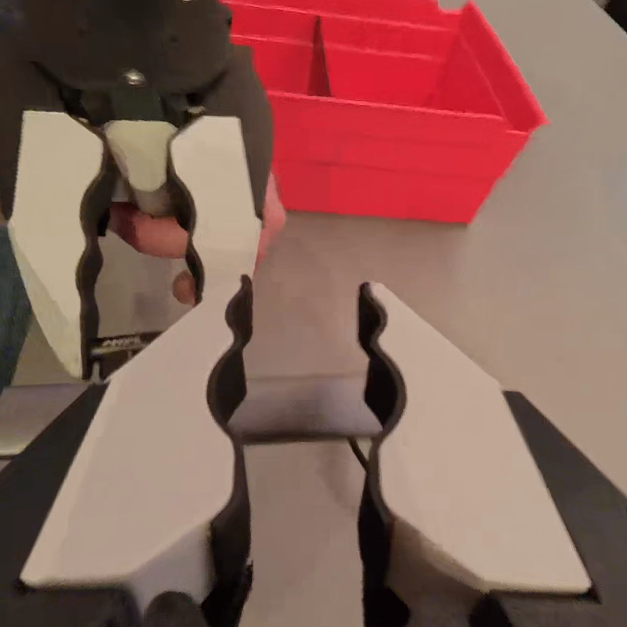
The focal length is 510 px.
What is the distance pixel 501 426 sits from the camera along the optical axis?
0.085 meters

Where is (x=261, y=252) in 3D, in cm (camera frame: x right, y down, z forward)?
(-2.4, -2.7, 23.7)

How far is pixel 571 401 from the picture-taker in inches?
13.37

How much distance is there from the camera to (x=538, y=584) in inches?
2.44

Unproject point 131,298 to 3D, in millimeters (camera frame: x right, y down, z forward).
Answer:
(-121, -8, 337)

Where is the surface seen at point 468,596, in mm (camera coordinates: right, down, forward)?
(19, 35, 62)

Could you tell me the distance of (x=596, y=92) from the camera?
0.661 meters

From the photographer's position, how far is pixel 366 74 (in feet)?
1.739

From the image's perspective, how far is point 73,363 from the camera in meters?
0.161

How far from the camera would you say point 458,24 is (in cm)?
50.8

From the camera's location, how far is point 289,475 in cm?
27.6

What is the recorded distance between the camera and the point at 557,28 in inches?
31.12
